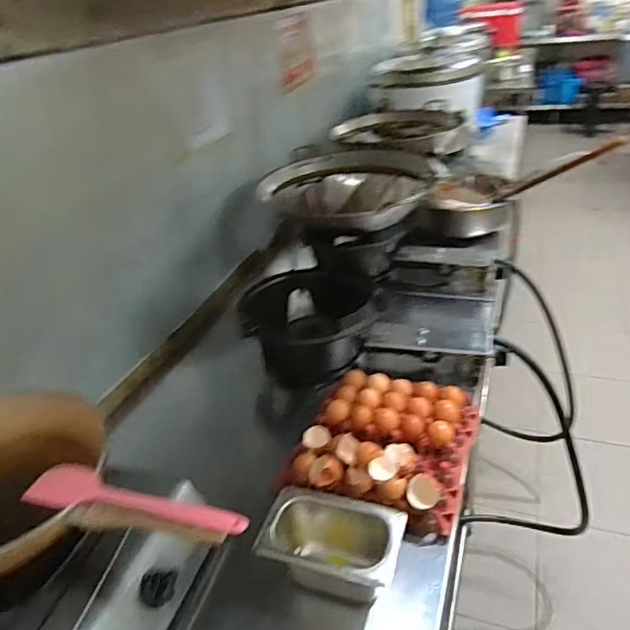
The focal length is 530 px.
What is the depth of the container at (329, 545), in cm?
72.2
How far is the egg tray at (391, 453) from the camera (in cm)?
89.9
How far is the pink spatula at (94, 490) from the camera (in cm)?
59.8
